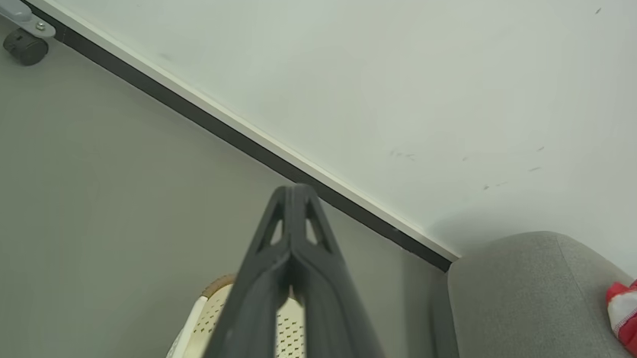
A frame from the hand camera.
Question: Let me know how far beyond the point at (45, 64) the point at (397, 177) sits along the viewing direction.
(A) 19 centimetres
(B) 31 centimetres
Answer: A

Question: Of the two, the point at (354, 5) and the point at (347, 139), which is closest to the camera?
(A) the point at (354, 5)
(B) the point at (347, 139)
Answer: A

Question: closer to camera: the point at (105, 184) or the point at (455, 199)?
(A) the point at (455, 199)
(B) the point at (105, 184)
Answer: B

